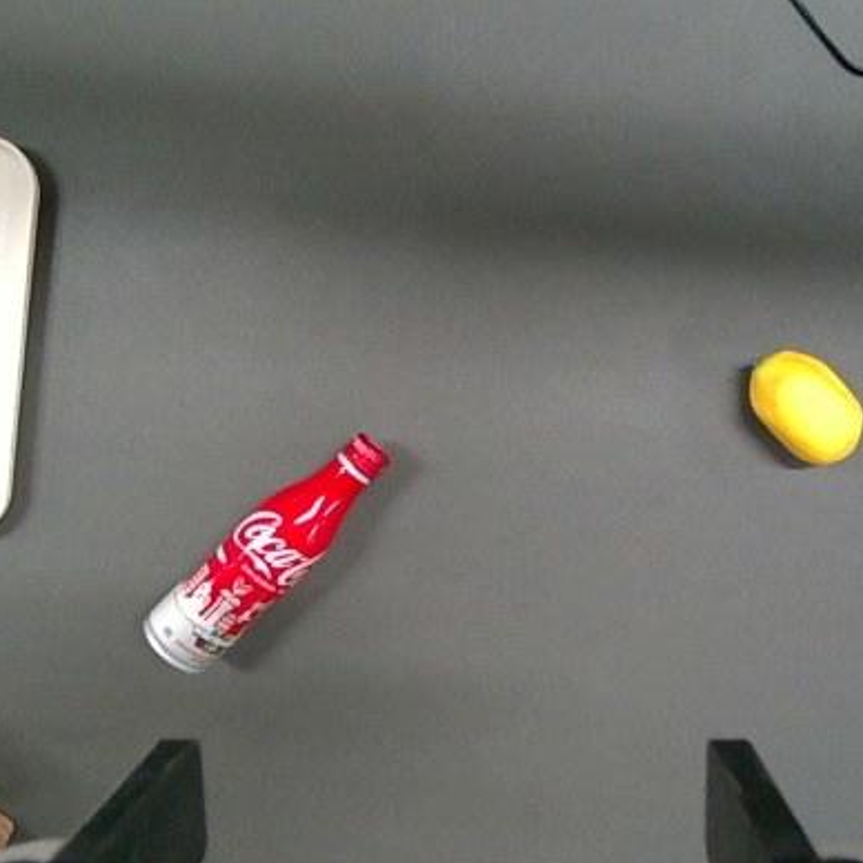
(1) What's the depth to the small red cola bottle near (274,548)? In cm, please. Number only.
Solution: 53.9
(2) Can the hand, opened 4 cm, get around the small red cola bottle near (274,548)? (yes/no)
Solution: No.
